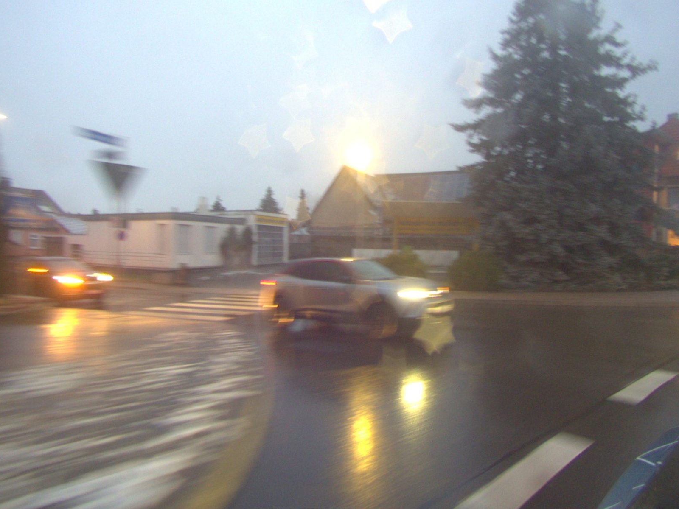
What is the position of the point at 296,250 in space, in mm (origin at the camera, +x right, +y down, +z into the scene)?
(-4391, -365, 41899)

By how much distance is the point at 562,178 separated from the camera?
54.0 feet

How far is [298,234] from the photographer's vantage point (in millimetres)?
44996

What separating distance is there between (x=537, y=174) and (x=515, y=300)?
20.7ft

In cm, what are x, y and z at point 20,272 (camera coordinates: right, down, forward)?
(-775, 41, 972)

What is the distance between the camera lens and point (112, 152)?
25.5 ft

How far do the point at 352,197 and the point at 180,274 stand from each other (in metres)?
25.3

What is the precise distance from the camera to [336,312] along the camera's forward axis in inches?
329

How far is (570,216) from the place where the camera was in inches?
642

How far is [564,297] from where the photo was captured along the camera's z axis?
13.4 metres

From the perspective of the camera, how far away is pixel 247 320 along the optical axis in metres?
10.3

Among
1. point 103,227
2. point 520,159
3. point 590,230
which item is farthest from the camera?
point 103,227

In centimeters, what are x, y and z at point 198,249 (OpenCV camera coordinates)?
(-908, -31, 2660)

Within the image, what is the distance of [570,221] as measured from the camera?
16474 mm

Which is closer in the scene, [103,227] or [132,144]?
[132,144]

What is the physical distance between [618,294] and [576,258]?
8.92ft

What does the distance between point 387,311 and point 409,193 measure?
41047mm

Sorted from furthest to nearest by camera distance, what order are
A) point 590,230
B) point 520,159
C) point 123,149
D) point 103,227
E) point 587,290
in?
point 103,227 → point 520,159 → point 590,230 → point 587,290 → point 123,149

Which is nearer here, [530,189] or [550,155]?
[530,189]

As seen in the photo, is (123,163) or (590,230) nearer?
(123,163)

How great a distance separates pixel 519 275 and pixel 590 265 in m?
2.48

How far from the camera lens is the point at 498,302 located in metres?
13.6

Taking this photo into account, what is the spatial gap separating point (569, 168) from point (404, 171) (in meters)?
34.7
